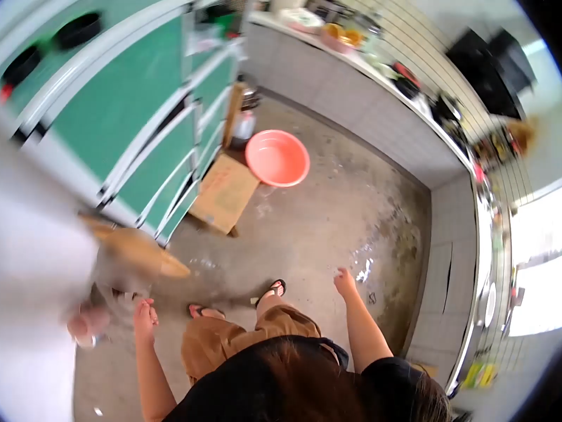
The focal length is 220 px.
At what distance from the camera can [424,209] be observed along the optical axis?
1842 millimetres

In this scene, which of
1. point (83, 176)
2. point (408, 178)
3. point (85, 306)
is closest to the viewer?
point (83, 176)

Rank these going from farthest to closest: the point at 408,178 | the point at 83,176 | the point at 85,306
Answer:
the point at 408,178
the point at 85,306
the point at 83,176

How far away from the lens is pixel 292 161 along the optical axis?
138.9 centimetres

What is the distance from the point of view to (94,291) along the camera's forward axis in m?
0.776

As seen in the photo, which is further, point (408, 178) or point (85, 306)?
point (408, 178)

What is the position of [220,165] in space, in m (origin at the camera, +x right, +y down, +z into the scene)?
(-0.360, -0.275, 1.253)

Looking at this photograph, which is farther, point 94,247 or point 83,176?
point 94,247

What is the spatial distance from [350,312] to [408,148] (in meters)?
1.496

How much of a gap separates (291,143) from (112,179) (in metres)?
1.180

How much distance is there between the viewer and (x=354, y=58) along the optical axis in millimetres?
1103

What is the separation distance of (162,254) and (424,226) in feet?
7.215

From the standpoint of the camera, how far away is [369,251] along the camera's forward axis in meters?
1.617

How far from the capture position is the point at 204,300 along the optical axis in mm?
1158

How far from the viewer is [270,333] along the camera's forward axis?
439mm

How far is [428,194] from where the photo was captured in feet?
6.139

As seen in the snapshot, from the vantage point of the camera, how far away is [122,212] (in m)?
0.524

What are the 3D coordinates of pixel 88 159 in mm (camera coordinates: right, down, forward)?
(-363, -99, 280)

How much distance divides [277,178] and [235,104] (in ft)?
1.776

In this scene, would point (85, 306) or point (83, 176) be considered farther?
point (85, 306)

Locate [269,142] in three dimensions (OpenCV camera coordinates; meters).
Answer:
(-0.067, -0.432, 1.329)

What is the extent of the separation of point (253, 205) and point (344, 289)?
932mm

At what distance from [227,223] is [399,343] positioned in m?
1.776
